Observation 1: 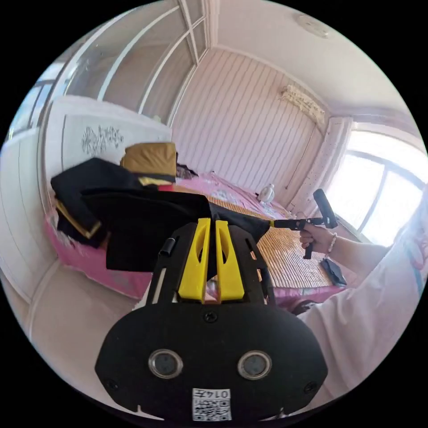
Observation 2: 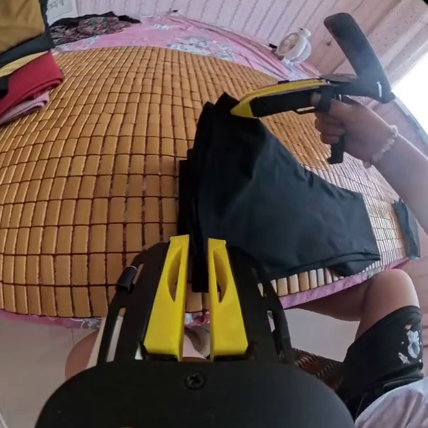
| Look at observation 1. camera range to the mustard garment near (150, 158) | 63 centimeters |
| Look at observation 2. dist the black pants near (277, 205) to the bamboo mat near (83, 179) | 37 centimeters |
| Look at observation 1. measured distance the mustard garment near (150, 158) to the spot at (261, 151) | 235 centimeters |
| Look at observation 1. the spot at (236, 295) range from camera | 6 centimeters |
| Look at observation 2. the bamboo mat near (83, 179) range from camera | 27 centimeters |
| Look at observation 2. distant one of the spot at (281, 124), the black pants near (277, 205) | The spot at (281, 124) |
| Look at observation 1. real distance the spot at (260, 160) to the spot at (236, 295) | 279 centimeters |
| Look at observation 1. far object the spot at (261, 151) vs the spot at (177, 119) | The spot at (261, 151) |
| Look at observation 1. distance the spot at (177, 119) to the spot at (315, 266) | 302 centimeters |
